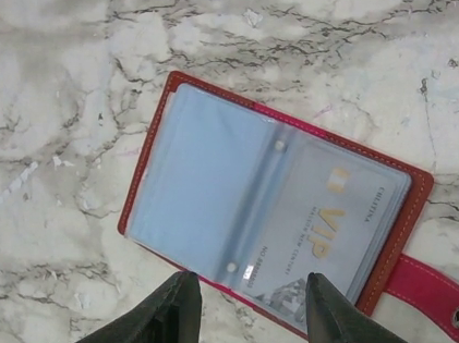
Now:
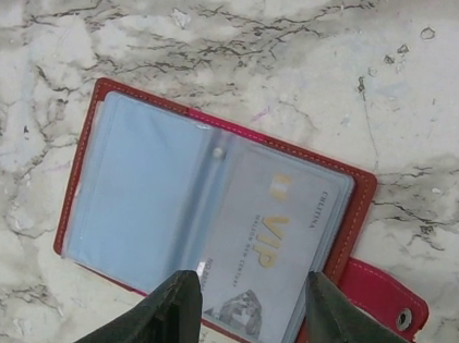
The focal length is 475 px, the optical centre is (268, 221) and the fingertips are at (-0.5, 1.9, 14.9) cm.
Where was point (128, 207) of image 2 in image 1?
[190, 193]
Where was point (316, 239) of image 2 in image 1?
[370, 233]
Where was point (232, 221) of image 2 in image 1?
[289, 211]
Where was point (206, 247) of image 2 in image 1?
[262, 235]
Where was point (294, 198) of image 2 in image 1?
[351, 192]
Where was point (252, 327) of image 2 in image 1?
[301, 315]
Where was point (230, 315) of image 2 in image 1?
[280, 302]
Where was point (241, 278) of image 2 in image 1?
[294, 266]
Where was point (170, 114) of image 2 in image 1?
[237, 107]
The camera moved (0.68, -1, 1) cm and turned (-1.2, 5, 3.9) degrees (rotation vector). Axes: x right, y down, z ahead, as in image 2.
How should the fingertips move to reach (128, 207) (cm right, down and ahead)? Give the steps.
In image 1: (190, 193)
Lens distortion: small
Without the rotation = (190, 193) rotated by (1.2, -5, -3.9) degrees = (144, 189)
Parallax in y = 189 - 207 = -18 px
Pixels from centre = 189 - 221 = -32 px
Depth = (focal length * move down - pixels from centre * move ahead) / parallax = (475 * (-1) - (-32) * 1) / (-18) = (-475 - (-32)) / (-18) = -443 / (-18) = 24.6 cm
Right of the camera = (x - centre x) * depth / focal length = (128 - 268) * 24.6 / 475 = -7.3 cm
Down from the camera = (y - centre y) * depth / focal length = (207 - 221) * 24.6 / 475 = -0.7 cm
Offset = (right, down, depth) - fingertips = (-7.3, -0.7, 24.6) - (-0.5, 1.9, 14.9) = (-6.8, -2.6, 9.7) cm
If I closed now, would that point be between the fingertips? no
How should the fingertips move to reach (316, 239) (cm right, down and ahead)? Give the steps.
In image 1: (370, 233)
Lens distortion: small
Without the rotation = (370, 233) rotated by (1.2, -5, -3.9) degrees = (328, 217)
Parallax in y = 217 - 239 = -22 px
Pixels from centre = 217 - 221 = -4 px
Depth = (focal length * move down - pixels from centre * move ahead) / parallax = (475 * (-1) - (-4) * 1) / (-22) = (-475 - (-4)) / (-22) = -471 / (-22) = 21.4 cm
Right of the camera = (x - centre x) * depth / focal length = (316 - 268) * 21.4 / 475 = 2.2 cm
Down from the camera = (y - centre y) * depth / focal length = (239 - 221) * 21.4 / 475 = 0.8 cm
Offset = (right, down, depth) - fingertips = (2.2, 0.8, 21.4) - (-0.5, 1.9, 14.9) = (2.7, -1.1, 6.5) cm
If I closed now, would that point be between the fingertips? no
